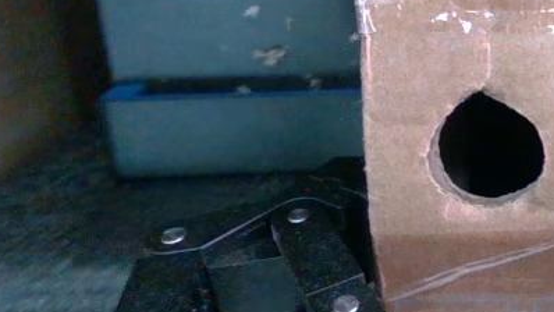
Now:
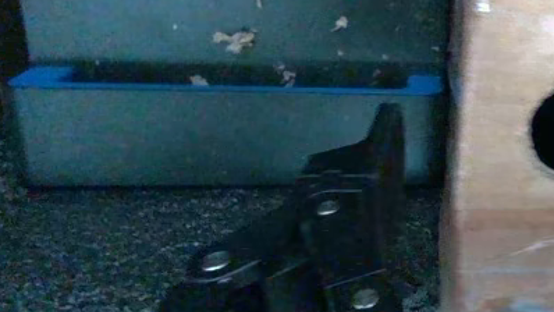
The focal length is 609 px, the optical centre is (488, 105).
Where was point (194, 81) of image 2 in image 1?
[240, 90]
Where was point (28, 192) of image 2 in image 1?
[117, 183]
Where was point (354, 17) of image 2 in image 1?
hidden
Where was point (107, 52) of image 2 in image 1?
[171, 70]
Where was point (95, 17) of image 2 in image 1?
[161, 43]
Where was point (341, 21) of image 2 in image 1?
[353, 36]
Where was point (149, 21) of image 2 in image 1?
[203, 44]
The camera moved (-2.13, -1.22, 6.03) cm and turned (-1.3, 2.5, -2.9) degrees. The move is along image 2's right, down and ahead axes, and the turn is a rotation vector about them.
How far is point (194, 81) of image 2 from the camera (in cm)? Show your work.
In image 1: (240, 90)
Lens distortion: small
With the camera's turn undone = (240, 90) rotated by (1.3, -2.5, 2.9) degrees = (210, 62)
Disparity in y = 62 - 81 = -19 px
Pixels from centre = 62 - 105 = -43 px
Depth = (focal length · move down - pixels from centre · move ahead) / disparity = (609 · (-1.22) - (-43) · 6.03) / (-19) = (-742.98 - (-259.29)) / (-19) = -483.69 / (-19) = 25.5 cm
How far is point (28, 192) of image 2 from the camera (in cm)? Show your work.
In image 1: (117, 183)
Lens distortion: too large to triangulate
Estimated depth ≈ 24.3 cm
